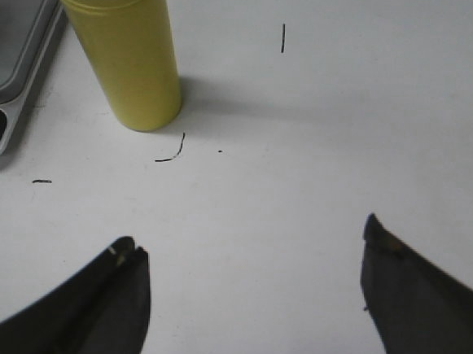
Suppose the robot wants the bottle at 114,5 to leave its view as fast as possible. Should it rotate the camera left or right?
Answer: Right.
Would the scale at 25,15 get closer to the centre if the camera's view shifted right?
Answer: No.
